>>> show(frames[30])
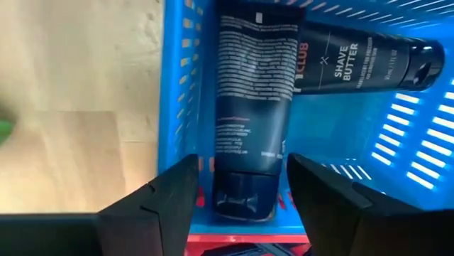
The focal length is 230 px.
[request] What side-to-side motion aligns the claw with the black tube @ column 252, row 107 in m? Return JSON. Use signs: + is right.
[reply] {"right_m": 0.001}
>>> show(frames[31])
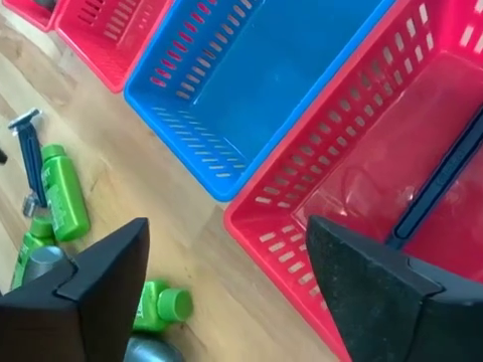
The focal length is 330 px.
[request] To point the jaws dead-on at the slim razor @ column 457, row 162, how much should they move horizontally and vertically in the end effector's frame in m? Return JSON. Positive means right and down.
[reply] {"right_m": 0.114, "down_m": -0.008}
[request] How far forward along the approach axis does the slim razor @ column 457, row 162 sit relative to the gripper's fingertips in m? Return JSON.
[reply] {"answer_m": 0.056}
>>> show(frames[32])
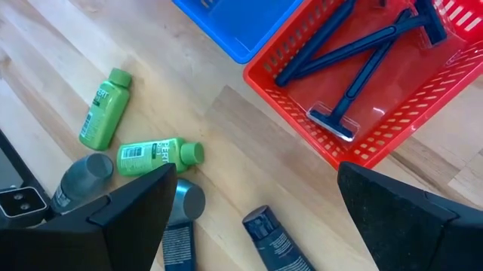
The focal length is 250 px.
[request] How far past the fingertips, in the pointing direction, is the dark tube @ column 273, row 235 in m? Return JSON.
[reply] {"answer_m": 0.069}
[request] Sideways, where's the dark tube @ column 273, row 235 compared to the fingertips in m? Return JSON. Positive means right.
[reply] {"right_m": 0.018}
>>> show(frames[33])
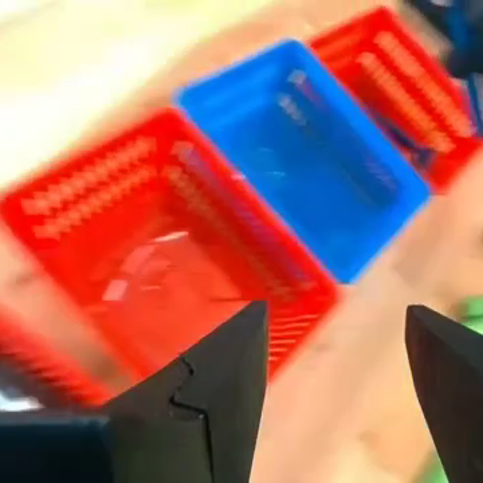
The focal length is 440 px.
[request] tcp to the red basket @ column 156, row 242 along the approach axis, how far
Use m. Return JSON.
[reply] {"answer_m": 0.189}
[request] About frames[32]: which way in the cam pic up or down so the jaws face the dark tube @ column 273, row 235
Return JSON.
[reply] {"answer": "down"}
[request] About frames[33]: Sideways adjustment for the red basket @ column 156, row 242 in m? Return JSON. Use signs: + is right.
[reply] {"right_m": -0.110}
